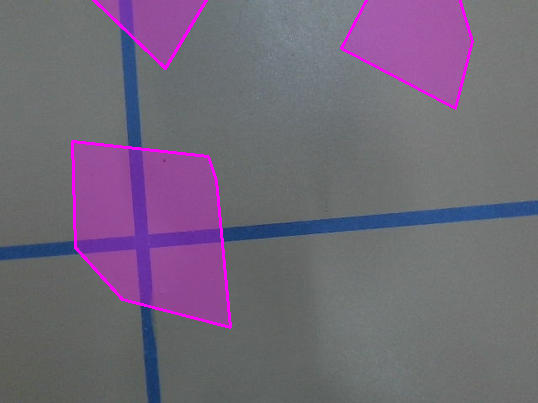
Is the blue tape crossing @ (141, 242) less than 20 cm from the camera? no
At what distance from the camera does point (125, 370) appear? 28.6 cm
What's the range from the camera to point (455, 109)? 27.5 cm
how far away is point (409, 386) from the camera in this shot 27.7 cm
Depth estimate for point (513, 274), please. 27.3 cm
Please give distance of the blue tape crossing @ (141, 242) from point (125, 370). 9.6 cm
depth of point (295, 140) 28.1 cm
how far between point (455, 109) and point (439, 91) 1.6 cm
